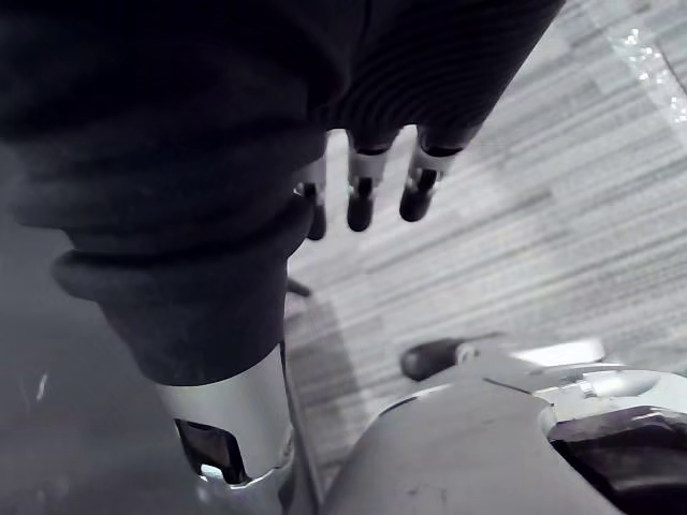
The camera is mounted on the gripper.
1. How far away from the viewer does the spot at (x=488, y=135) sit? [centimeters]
About 60.4 cm
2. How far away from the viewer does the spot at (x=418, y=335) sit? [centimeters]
About 58.7 cm
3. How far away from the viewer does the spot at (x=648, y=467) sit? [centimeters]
About 11.1 cm
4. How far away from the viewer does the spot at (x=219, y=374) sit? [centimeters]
About 7.2 cm
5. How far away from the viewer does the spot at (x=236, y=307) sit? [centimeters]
About 6.4 cm
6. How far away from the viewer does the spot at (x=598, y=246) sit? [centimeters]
About 49.7 cm
